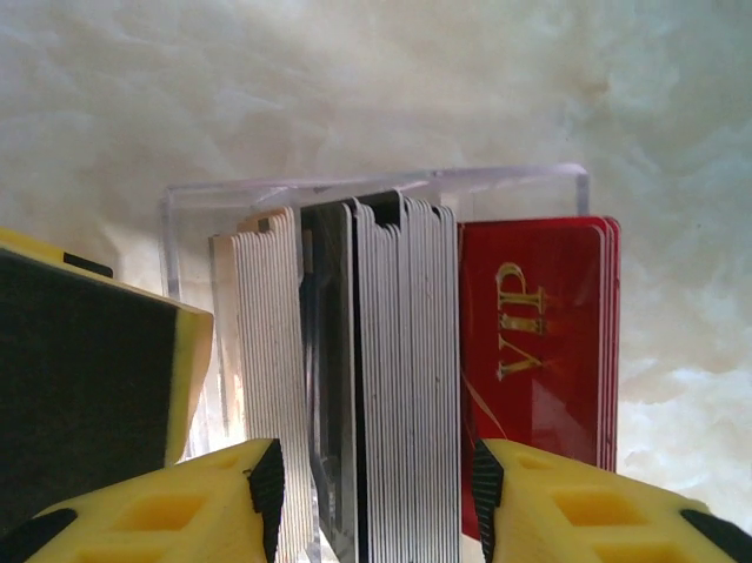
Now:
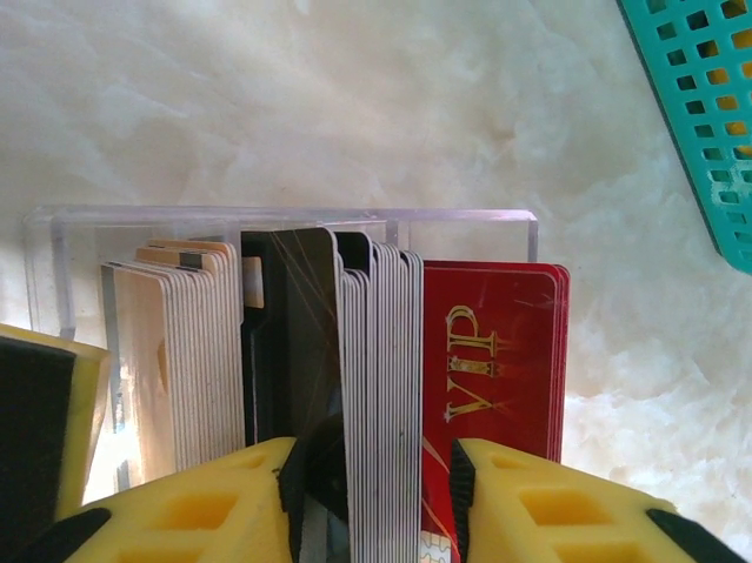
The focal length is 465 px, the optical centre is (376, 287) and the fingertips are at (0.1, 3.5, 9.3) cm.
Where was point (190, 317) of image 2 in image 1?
[256, 270]
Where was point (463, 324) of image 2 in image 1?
[511, 282]
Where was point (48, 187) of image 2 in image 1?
[178, 178]
